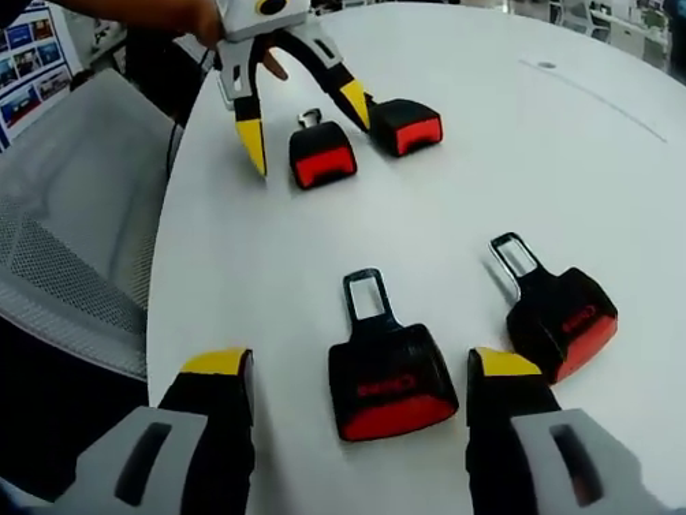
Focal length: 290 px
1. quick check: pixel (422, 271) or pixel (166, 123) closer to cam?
pixel (422, 271)
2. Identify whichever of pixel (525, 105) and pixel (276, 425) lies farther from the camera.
pixel (525, 105)
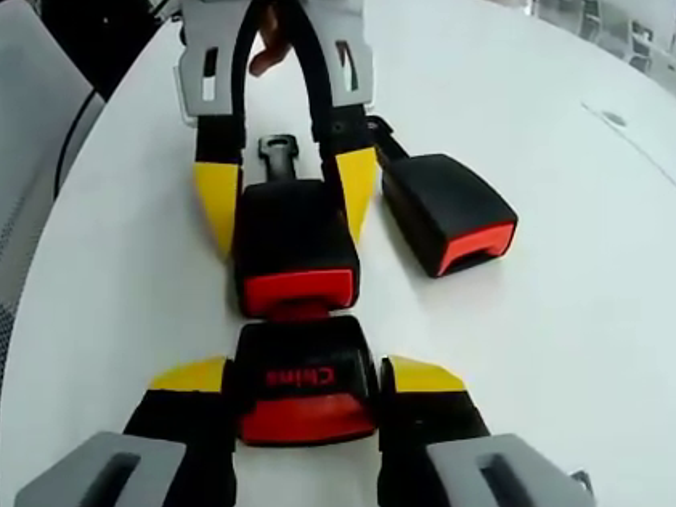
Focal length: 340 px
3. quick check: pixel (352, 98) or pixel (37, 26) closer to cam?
pixel (352, 98)
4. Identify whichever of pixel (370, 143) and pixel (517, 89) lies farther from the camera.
pixel (517, 89)
